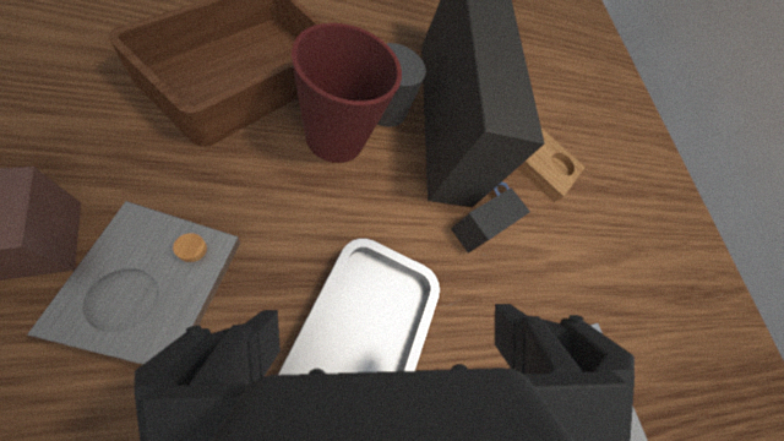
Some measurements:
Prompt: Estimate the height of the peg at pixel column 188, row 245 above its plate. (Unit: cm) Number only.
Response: 0.7

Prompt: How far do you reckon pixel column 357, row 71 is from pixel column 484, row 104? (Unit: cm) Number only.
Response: 10.1

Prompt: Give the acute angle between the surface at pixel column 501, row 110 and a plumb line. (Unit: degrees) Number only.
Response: 90

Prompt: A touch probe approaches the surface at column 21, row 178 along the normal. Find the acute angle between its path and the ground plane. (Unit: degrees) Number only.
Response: 89

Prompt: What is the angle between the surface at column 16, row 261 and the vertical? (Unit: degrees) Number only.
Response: 0

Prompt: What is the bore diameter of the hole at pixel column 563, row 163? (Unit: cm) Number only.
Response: 2.6

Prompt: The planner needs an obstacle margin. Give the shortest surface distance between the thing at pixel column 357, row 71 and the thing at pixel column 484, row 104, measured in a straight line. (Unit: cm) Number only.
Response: 4.6

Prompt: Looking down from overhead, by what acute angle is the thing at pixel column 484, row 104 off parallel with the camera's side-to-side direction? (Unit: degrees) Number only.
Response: 89

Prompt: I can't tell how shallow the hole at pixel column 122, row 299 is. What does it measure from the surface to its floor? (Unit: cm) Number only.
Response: 0.4

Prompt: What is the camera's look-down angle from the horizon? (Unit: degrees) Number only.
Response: 61

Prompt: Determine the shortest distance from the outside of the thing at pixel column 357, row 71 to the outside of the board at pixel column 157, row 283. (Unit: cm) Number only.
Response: 8.7

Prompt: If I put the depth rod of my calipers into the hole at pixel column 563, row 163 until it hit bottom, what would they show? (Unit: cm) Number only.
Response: 0.8

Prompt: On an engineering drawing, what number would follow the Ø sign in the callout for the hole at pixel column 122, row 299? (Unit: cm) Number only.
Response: 3.4

